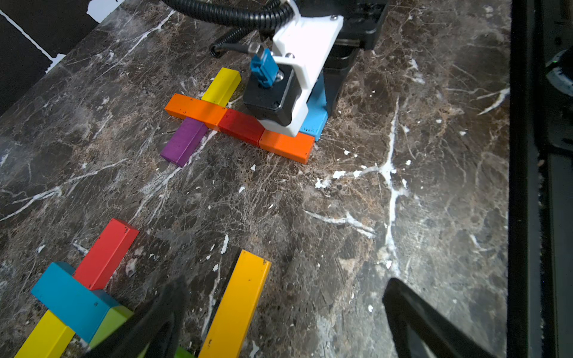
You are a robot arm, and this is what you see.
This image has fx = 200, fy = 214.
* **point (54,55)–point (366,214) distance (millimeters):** 610
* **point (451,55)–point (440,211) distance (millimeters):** 214
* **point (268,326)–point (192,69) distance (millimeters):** 348
